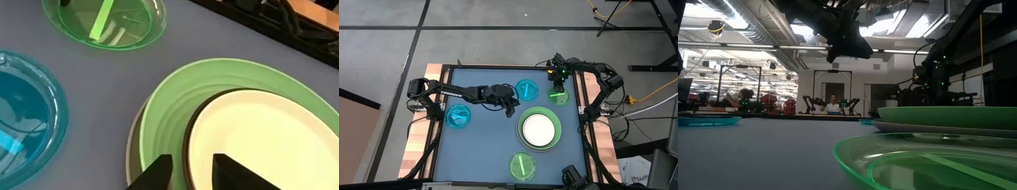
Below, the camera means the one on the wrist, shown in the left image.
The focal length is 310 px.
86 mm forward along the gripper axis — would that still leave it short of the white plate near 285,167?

Yep

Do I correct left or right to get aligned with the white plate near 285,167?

right

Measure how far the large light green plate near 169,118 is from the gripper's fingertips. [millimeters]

190

